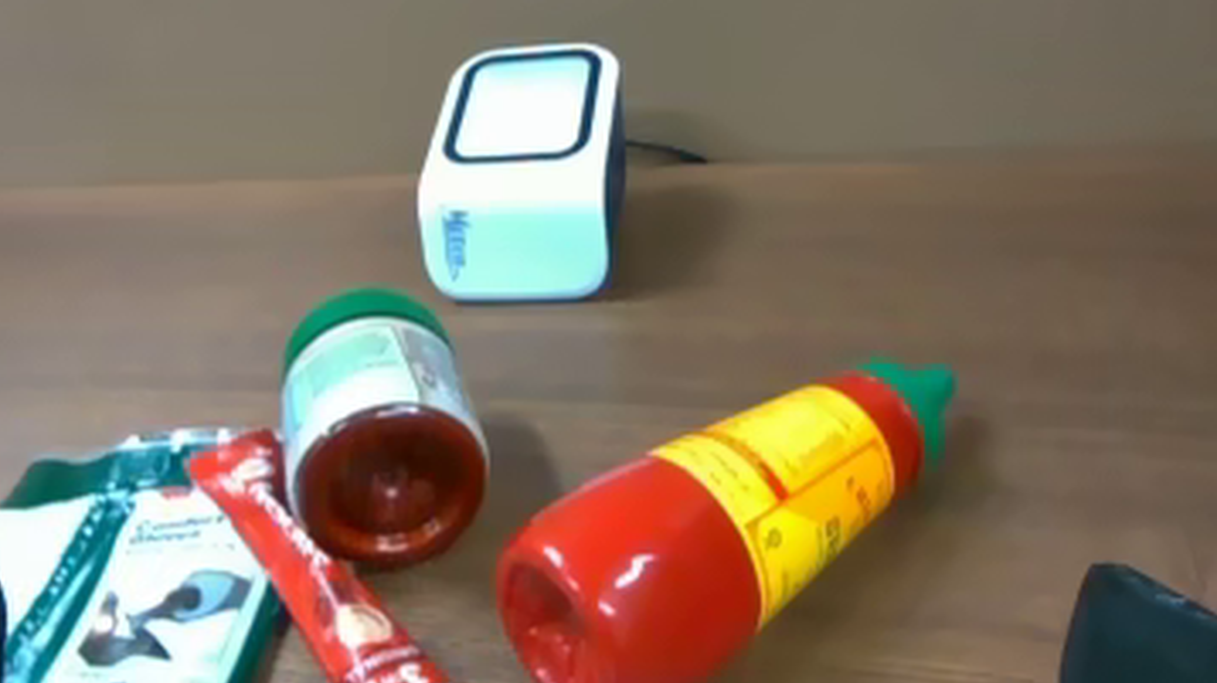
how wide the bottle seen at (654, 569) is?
4.9 cm
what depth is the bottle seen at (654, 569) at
27.8 cm
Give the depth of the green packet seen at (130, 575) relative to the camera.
36.2 cm
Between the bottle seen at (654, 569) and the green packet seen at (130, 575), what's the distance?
18.7 cm
